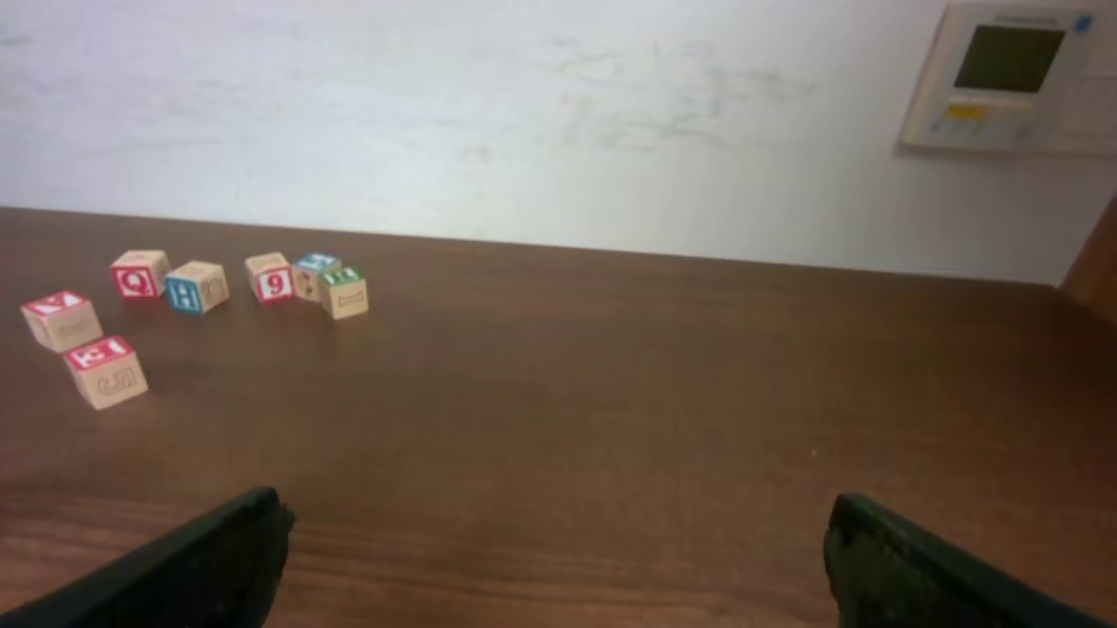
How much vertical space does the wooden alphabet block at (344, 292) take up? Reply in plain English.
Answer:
It stands 3.1cm high.
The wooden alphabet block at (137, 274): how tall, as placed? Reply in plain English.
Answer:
It's 3.0cm tall.
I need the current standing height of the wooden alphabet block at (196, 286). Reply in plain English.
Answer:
It's 3.2cm tall.
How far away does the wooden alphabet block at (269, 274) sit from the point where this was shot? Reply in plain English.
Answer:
It's 47.6cm away.
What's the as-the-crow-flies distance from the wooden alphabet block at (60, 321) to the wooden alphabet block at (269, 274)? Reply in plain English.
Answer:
The distance is about 14.1cm.
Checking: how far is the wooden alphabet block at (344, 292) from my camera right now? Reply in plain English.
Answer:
Around 46.3cm.
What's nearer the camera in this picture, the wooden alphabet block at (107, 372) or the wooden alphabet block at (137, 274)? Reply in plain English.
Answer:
The wooden alphabet block at (107, 372) is nearer the lens.
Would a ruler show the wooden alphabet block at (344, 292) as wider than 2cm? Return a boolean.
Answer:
true
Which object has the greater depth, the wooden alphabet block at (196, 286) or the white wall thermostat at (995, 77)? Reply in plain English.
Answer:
The white wall thermostat is further.
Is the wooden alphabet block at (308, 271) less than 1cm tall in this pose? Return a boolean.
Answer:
false
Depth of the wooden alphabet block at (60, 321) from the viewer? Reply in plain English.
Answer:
It's 39.6cm away.
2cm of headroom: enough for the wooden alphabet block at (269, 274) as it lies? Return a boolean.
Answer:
false
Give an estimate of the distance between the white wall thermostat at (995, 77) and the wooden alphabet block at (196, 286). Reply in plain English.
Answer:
Best guess: 72.8cm.
